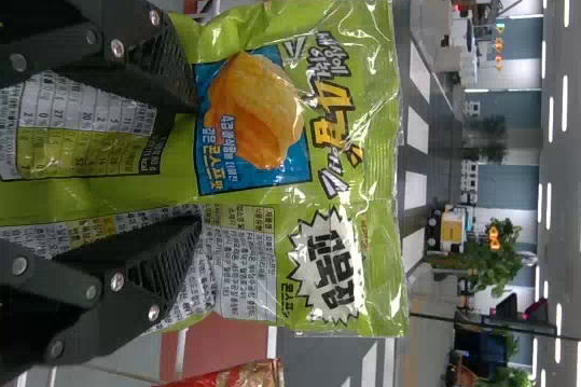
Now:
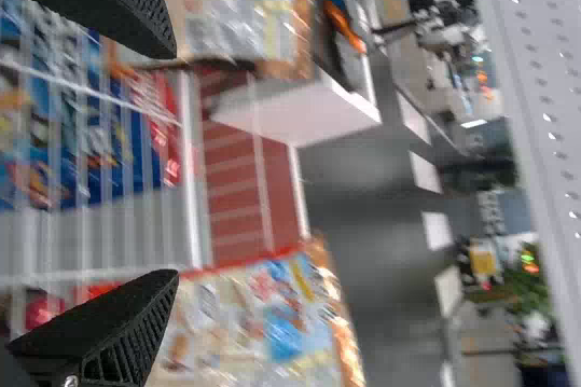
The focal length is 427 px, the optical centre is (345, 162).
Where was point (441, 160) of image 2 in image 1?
[435, 120]
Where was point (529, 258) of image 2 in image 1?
[494, 234]
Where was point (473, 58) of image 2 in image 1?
[495, 23]
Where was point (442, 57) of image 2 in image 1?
[465, 15]
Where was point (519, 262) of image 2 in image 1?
[483, 236]
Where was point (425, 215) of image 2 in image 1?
[406, 173]
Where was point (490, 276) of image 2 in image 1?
[454, 244]
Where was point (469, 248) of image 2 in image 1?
[441, 213]
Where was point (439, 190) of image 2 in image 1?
[425, 150]
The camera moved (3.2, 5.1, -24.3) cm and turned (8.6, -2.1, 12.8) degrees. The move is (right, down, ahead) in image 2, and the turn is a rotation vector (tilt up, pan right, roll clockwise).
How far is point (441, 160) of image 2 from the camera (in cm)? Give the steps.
In image 1: (435, 120)
Lens distortion: small
Corrected for the turn = (435, 120) rotated by (-8.6, 2.1, -12.8) degrees = (446, 163)
Disparity in x = 446 - 441 = 5 px, too small to triangulate
Depth by eye ~ 733.2 cm
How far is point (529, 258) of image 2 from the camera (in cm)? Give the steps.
In image 1: (494, 234)
Lens distortion: small
Corrected for the turn = (494, 234) rotated by (-8.6, 2.1, -12.8) degrees = (537, 264)
Disparity in x = 537 - 529 = 8 px, too small to triangulate
Depth by eye ~ 688.4 cm
